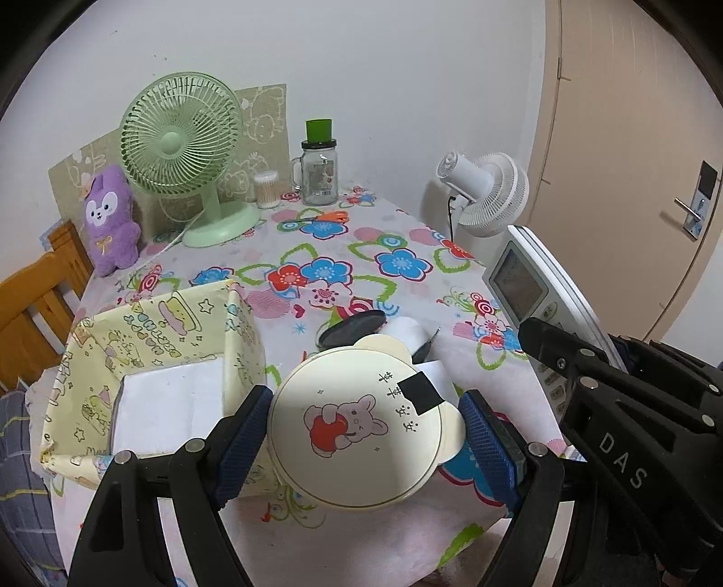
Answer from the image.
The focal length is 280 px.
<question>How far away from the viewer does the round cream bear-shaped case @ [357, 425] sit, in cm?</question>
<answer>10.4</answer>
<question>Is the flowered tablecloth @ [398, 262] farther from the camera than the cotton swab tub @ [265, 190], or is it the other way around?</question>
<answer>cotton swab tub</answer>
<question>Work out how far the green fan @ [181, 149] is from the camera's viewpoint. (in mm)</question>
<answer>281</answer>
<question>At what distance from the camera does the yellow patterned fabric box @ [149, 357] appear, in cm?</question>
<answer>22.2</answer>
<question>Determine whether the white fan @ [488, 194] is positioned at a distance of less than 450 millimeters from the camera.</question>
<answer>No.</answer>
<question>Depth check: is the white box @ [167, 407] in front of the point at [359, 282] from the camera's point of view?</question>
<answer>Yes.</answer>
